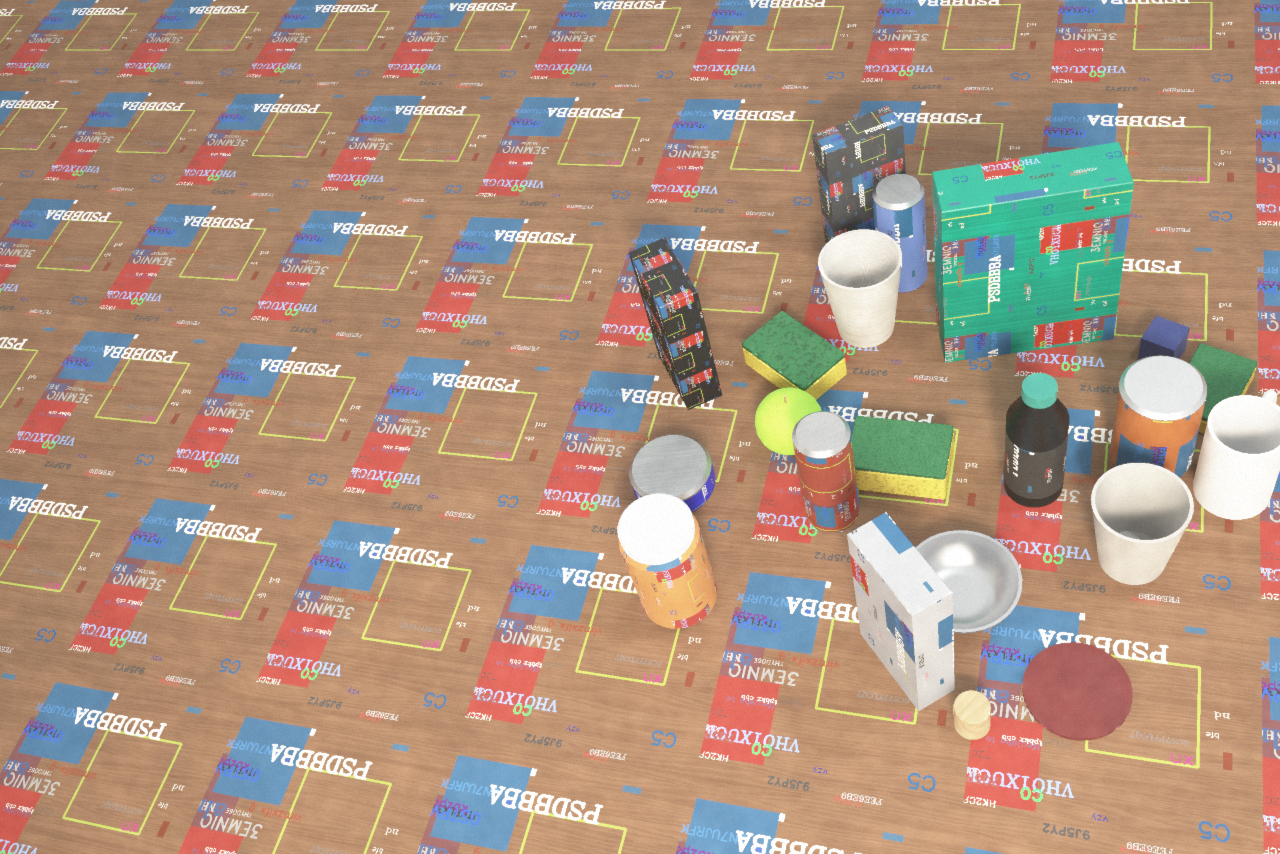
Determine the distance from the box @ x=903, y=610 to the bottle @ x=1036, y=443.
Approx. 24.1 centimetres.
How wide should I open the fingers to get around the bottle?
Approx. 5.4 centimetres.
Which is closer to where the photo was taken from, the box @ x=903, y=610 or the bowl?
The box.
